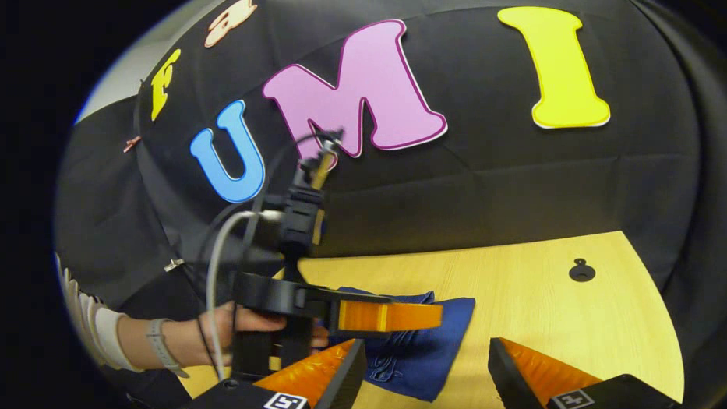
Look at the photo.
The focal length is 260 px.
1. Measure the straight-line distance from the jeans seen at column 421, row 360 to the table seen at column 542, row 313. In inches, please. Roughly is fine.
Around 9 inches.
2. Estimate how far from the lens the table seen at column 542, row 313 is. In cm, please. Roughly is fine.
Its depth is about 29 centimeters.
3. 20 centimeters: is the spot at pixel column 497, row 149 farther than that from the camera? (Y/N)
Y.
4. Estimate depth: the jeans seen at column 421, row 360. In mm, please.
I'd say 296 millimeters.
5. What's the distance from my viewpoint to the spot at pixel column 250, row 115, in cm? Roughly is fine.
59 centimeters.
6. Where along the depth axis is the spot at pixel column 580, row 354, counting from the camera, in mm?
179 millimeters from the camera.
